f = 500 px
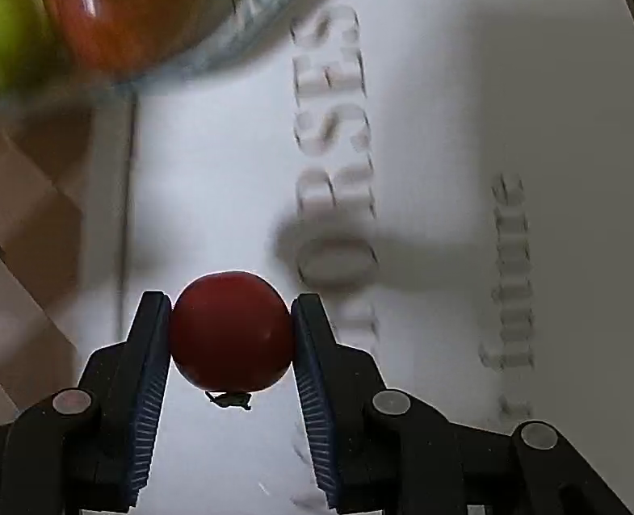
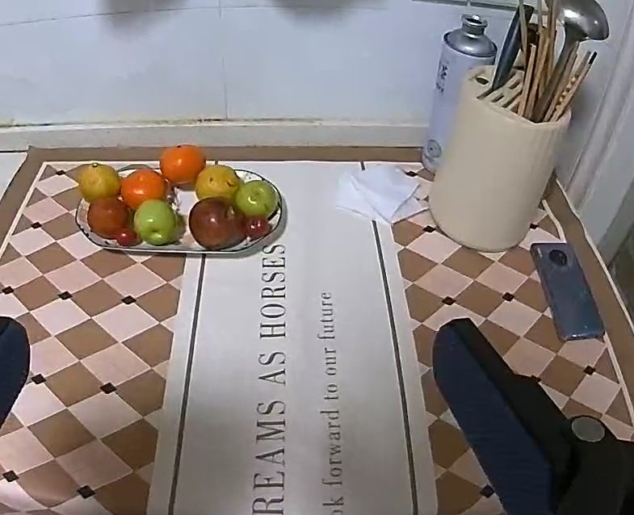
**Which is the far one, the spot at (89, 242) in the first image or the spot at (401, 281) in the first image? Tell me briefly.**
The spot at (89, 242) in the first image, I'd say.

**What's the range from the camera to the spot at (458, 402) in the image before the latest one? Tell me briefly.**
0.164 meters or so.

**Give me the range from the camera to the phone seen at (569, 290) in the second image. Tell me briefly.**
Somewhere near 0.619 meters.

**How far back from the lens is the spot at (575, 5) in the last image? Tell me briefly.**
Maybe 0.475 meters.

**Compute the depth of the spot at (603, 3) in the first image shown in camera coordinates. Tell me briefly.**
0.166 meters.

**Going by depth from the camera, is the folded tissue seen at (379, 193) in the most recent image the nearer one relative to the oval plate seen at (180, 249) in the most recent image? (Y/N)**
N.

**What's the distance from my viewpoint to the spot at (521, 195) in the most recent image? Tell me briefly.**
Roughly 0.592 meters from the viewpoint.

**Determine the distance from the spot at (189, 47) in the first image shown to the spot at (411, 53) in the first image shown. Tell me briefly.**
0.088 meters

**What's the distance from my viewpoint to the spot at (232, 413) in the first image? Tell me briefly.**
The camera is 0.180 meters from the spot at (232, 413) in the first image.

